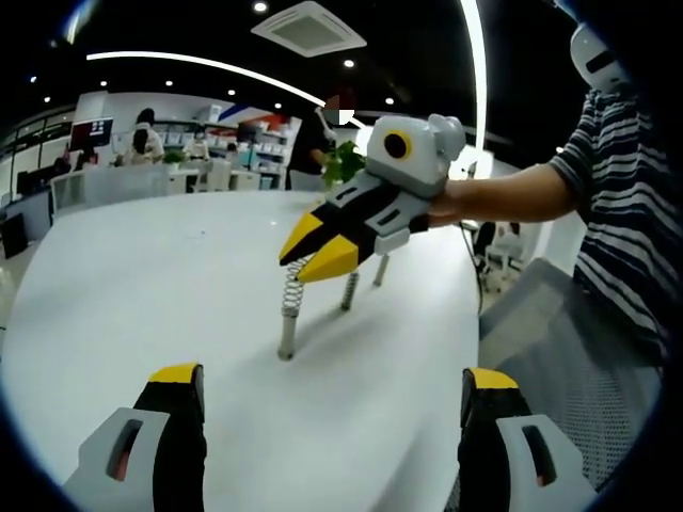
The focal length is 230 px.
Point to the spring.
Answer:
(291, 285)

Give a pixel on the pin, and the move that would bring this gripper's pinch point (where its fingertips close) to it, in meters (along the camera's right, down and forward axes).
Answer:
(287, 339), offset (-0.049, 0.011, 0.083)

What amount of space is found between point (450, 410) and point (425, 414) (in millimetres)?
32

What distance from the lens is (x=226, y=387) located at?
0.158 metres

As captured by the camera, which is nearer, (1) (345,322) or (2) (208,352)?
(2) (208,352)

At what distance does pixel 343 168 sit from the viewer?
2.835ft

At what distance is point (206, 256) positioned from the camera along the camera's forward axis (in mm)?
369

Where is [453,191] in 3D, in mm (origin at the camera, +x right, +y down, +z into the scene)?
(126, -80, 214)

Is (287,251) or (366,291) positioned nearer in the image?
(287,251)

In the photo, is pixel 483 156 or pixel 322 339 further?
pixel 483 156

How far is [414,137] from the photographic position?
156 millimetres

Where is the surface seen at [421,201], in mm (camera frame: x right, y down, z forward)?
(78, -59, 194)

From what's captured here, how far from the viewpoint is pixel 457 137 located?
5.93 inches

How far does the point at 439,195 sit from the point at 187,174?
291.1 centimetres

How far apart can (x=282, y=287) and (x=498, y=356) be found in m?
0.365

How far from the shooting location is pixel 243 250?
432 mm

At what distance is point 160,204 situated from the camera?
666 mm

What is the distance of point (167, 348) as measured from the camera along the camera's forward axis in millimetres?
170

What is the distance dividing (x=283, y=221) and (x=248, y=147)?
3.724 meters
